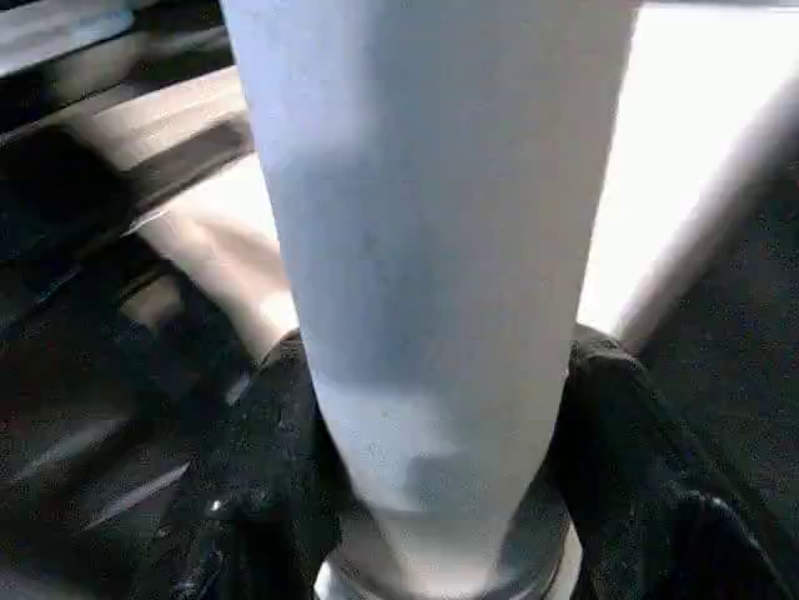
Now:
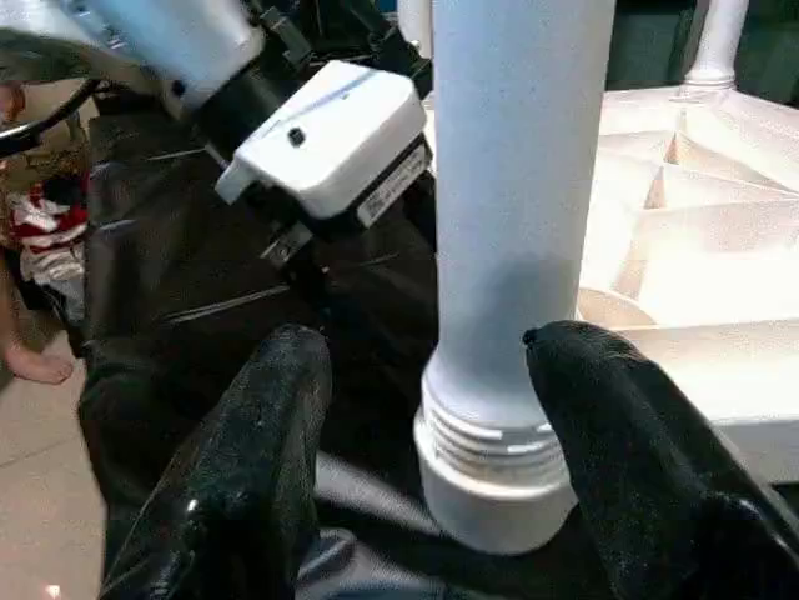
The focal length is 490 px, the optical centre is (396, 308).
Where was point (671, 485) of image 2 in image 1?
on the gripper
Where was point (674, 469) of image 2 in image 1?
on the gripper
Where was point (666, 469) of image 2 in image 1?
on the gripper
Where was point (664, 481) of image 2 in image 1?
on the gripper
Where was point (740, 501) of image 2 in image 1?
on the gripper
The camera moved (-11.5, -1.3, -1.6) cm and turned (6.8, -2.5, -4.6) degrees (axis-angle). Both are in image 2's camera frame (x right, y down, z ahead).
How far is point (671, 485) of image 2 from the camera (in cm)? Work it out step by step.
Same point in image 1: it moves with the camera, so can't triangulate
Depth by eye ≈ 6.7 cm
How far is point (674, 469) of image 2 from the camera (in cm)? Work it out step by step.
Same point in image 1: it moves with the camera, so can't triangulate
Depth by eye ≈ 6.6 cm
